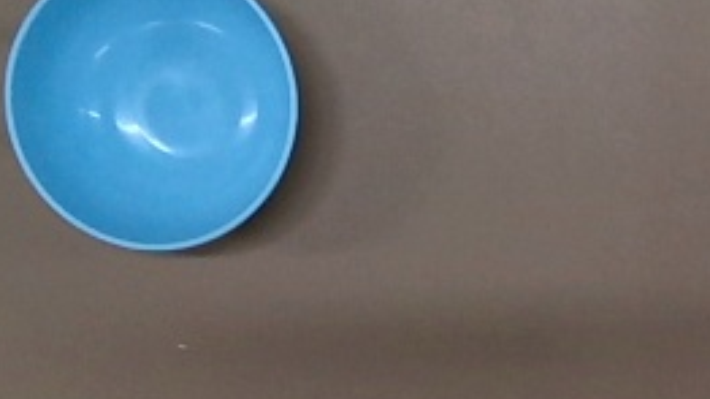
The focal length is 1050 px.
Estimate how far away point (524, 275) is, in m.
0.533
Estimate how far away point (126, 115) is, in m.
0.513
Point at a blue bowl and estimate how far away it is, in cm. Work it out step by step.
Pixel: (150, 90)
Edges: (6, 100), (296, 100)
Span in the image = 296 - 6 = 290 px
Actual span ≈ 13.2 cm
Distance from the camera = focal length * actual span / span in the image = 1050 * 13.2 / 290 = 47.8 cm
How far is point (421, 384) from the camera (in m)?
0.541
